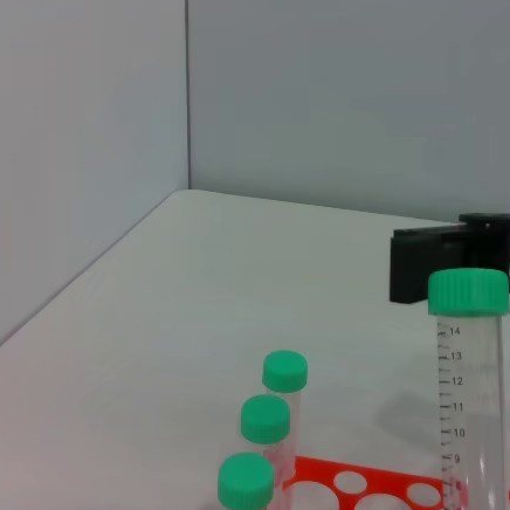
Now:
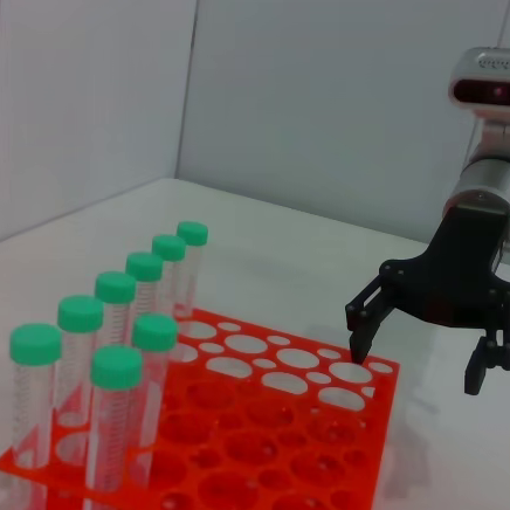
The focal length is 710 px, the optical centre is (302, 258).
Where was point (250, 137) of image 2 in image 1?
[271, 128]
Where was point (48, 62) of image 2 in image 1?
[24, 101]
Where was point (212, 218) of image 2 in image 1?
[247, 242]
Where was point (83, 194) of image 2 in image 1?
[91, 244]
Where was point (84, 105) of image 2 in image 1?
[76, 140]
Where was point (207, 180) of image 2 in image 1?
[225, 184]
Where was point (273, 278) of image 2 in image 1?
[345, 327]
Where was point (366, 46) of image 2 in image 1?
[402, 0]
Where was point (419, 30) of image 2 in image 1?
out of view
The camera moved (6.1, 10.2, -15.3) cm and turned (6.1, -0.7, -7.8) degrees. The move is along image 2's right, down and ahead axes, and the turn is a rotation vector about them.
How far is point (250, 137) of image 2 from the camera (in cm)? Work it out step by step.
Match in image 1: (271, 128)
Lens distortion: small
With the camera's turn undone = (271, 128) rotated by (-6.1, 0.7, 7.8) degrees = (293, 202)
Shift in y = 202 - 137 = 65 px
Pixels from centre = 202 - 258 = -56 px
Depth = (focal length × move down - pixels from centre × move ahead) / shift = (710 × 10.2 - (-56) × (-15.3)) / 65 = (7242 - 856.8) / 65 = 6385.2 / 65 = 98.2 cm
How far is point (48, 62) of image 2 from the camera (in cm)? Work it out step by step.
Match in image 1: (24, 101)
Lens distortion: small
With the camera's turn undone = (24, 101) rotated by (-6.1, 0.7, 7.8) degrees = (58, 145)
Shift in y = 145 - 62 = 83 px
Pixels from centre = 145 - 258 = -113 px
Depth = (focal length × move down - pixels from centre × move ahead) / shift = (710 × 10.2 - (-113) × (-15.3)) / 83 = (7242 - 1728.9) / 83 = 5513.1 / 83 = 66.4 cm
